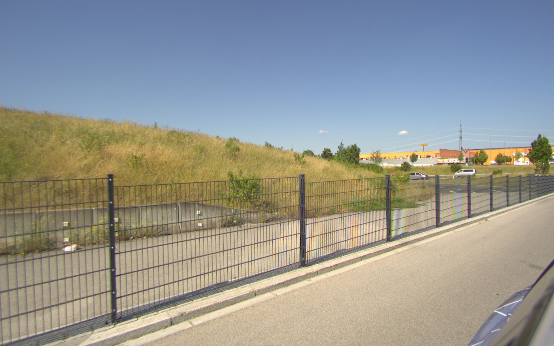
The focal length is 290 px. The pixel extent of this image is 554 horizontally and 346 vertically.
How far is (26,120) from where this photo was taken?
51.5ft

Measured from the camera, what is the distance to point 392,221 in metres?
9.00

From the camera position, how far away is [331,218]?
1001 centimetres

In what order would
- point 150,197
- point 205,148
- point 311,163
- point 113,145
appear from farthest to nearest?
point 311,163, point 205,148, point 113,145, point 150,197

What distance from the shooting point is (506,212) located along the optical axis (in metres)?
10.6

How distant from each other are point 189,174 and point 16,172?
6.50 meters

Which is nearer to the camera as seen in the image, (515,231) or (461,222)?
(515,231)

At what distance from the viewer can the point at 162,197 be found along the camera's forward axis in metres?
11.5

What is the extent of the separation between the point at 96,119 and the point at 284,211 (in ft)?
56.7

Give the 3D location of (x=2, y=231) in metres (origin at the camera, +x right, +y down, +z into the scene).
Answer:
(-5.26, 1.15, 5.57)

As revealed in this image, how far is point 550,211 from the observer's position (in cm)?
1088

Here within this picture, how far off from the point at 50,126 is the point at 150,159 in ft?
21.7

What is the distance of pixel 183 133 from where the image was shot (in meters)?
25.6

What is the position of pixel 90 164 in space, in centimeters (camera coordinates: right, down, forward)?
(-770, -20, 1206)

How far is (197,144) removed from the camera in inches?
763

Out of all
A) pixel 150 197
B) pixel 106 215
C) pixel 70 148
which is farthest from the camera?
pixel 70 148

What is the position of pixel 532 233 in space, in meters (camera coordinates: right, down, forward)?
(6.23, 1.48, 6.88)

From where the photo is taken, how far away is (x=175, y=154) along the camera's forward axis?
15046mm

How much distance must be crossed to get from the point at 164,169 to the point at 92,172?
3.20 meters

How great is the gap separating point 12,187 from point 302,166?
18.2 metres

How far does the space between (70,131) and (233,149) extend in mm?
9575

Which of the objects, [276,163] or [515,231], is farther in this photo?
[276,163]

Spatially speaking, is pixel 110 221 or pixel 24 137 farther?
pixel 24 137
